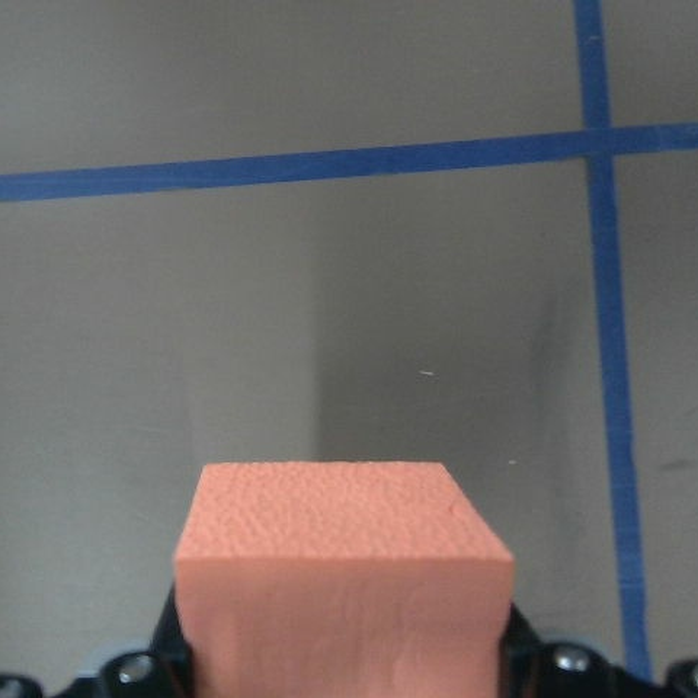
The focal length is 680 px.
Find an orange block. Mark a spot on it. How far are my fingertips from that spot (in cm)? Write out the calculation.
Where the fingertips would meet: at (329, 594), depth ≈ 16.0 cm
Orange block: at (336, 580), depth ≈ 11.5 cm
Forward = object depth - fingertip depth = 11.5 - 16.0 = -4.5 cm
Right of the fingertips ≈ -0.2 cm
Down from the fingertips ≈ -1.9 cm
Straight-line distance = sqrt(forward^2 + right^2 + down^2) = sqrt((-4.5)^2 + (-0.2)^2 + (-1.9)^2) = 4.9 cm
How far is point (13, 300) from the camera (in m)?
0.245
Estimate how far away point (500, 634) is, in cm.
12.1
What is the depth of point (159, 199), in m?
0.244
